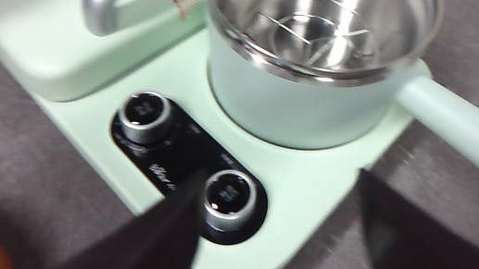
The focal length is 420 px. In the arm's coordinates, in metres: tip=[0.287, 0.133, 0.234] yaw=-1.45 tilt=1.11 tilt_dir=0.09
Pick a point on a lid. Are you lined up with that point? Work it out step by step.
Lid: at (316, 34)
Where the gripper would land if it went straight down: below the picture
Offset right in the picture ≈ 0.036 m
Offset up in the picture ≈ 0.196 m
Picture right, in the arm's axes = (cos(yaw), sin(yaw)) = (cos(-1.45), sin(-1.45)) = (0.121, -0.993)
Picture up, in the arm's axes = (-sin(yaw), cos(yaw)) = (0.993, 0.121)
Move = offset right · picture right + offset up · picture up = 0.036 · (0.121, -0.993) + 0.196 · (0.993, 0.121) = (0.199, -0.012) m
Goal = tip + move = (0.287, 0.133) + (0.199, -0.012) = (0.486, 0.121) m
Distance to move = √(0.199² + (-0.012)²) = 0.199 m
Lined up (within 0.02 m)? 0.199 ≥ 0.02, so no
